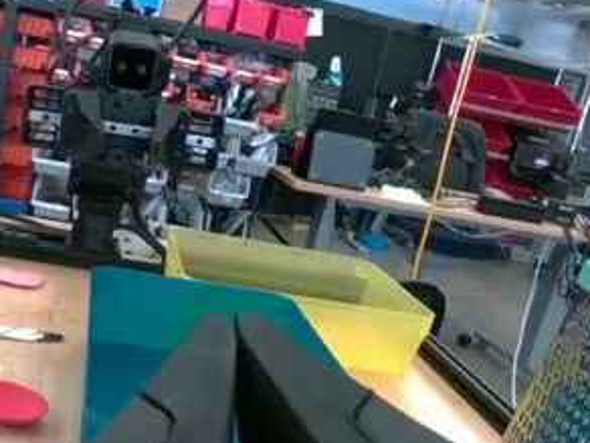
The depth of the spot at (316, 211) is 2.72 m.
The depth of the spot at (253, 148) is 2.37 m.
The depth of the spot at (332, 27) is 5.06 m.
